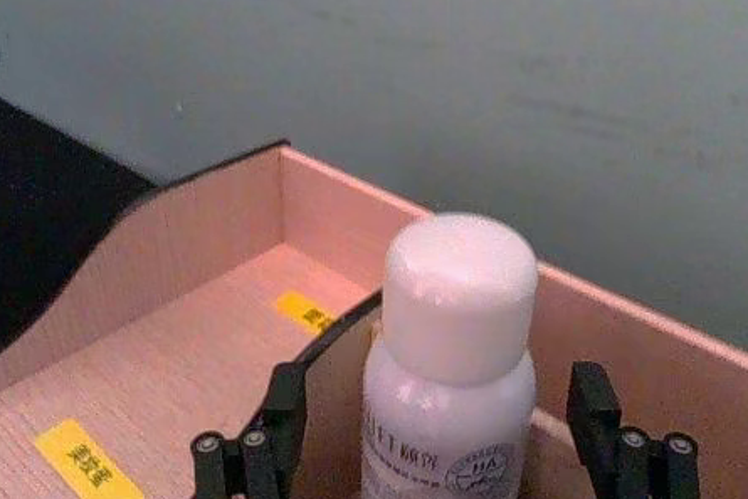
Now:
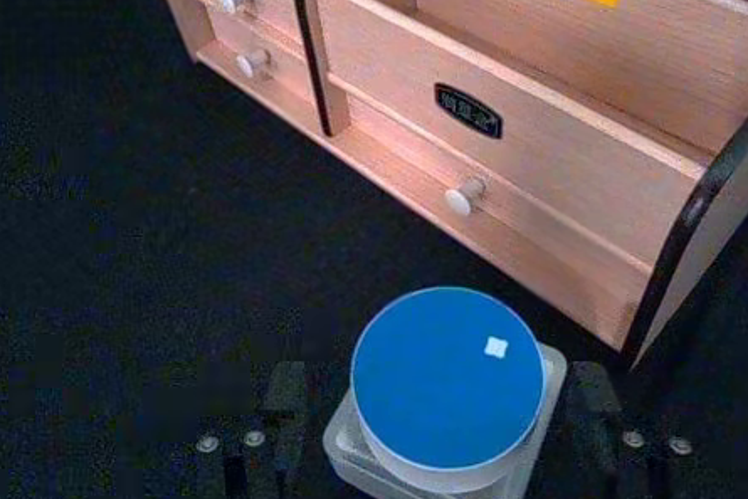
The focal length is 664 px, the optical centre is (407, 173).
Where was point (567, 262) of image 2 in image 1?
out of view
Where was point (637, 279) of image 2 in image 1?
out of view
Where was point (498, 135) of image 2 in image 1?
out of view
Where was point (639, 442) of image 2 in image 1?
on the gripper
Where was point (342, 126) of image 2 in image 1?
out of view
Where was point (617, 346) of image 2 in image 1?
out of view
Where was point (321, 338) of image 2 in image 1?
out of view
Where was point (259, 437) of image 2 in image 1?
on the gripper
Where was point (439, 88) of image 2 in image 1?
out of view
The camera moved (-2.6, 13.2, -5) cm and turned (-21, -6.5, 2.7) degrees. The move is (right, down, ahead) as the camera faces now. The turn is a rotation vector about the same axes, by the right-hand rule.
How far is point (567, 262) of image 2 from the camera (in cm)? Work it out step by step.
In image 1: out of view, so can't triangulate
Depth by eye ≈ 25.8 cm
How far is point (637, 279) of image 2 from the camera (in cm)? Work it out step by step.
In image 1: out of view, so can't triangulate
Depth by eye ≈ 22.6 cm
